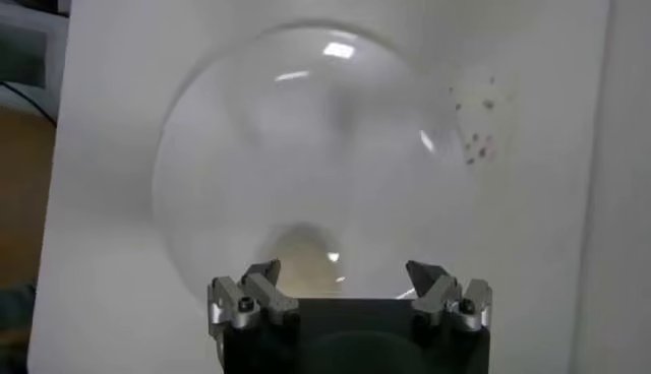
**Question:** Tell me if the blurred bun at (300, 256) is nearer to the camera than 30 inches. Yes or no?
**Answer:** Yes.

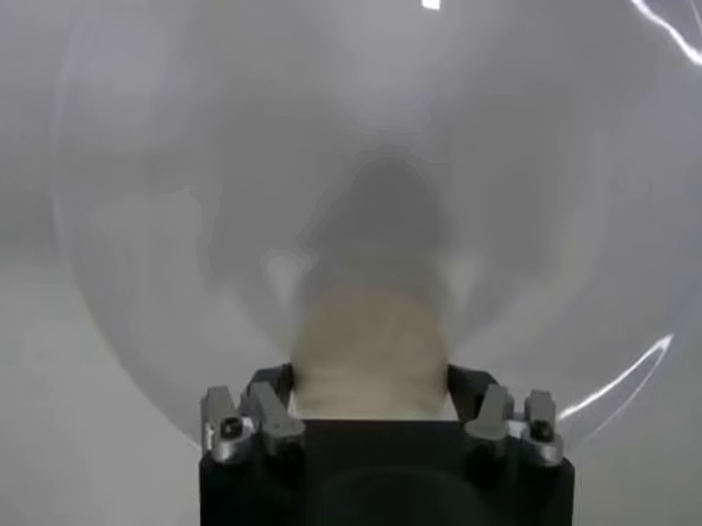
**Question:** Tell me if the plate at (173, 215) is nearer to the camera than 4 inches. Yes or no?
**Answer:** No.

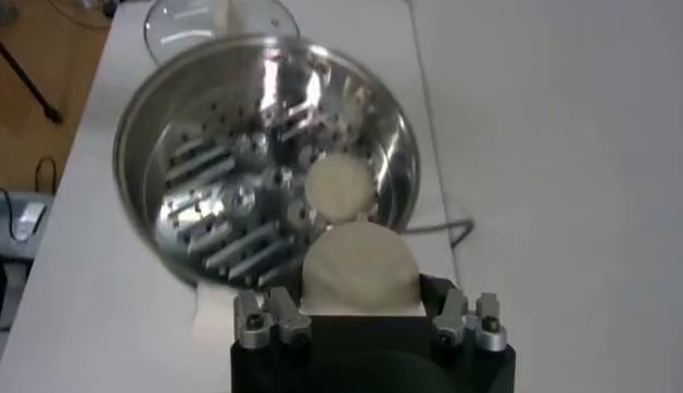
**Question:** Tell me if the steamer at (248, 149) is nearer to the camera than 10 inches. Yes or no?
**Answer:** No.

